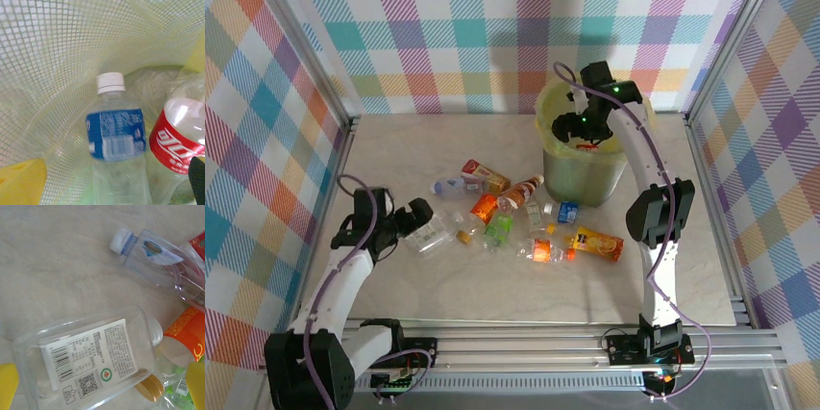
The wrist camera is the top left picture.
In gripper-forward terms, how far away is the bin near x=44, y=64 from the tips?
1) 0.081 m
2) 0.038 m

2

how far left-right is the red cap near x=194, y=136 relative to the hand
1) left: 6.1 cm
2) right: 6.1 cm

2

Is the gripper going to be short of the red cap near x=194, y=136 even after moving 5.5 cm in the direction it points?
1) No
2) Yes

1

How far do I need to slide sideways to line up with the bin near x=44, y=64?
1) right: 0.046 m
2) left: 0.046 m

2

